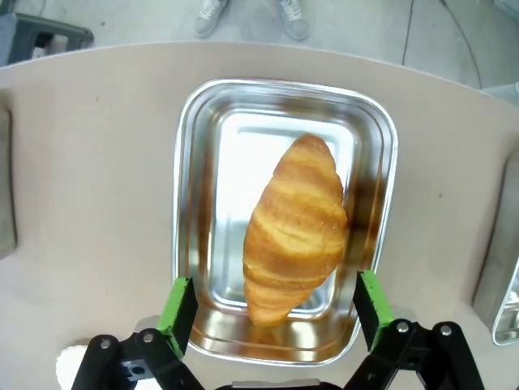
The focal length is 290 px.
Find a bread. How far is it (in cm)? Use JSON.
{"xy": [295, 228], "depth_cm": 17.5}
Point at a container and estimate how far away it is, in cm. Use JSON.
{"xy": [185, 202], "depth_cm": 17.4}
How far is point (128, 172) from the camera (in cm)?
22.1
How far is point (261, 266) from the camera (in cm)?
18.5
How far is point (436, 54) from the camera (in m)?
0.918
